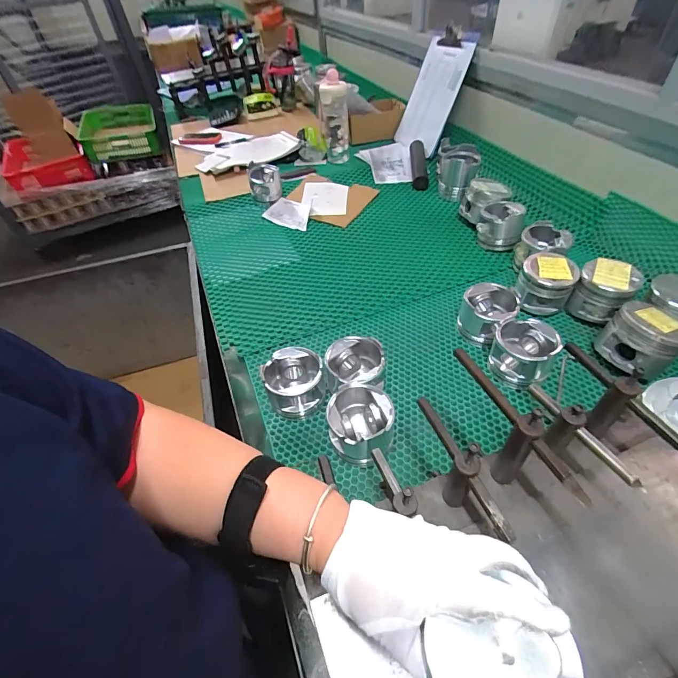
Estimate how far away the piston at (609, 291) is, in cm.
66.6
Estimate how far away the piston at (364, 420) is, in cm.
54.1
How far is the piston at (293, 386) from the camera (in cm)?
59.8
